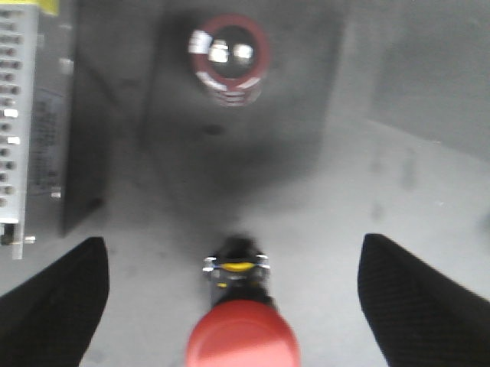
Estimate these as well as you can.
gripper to the red cap @ [242, 332] move?? left right up down fwd back
In mm, please.
2 mm to the right, 26 mm down and 3 mm back from the fingertips.
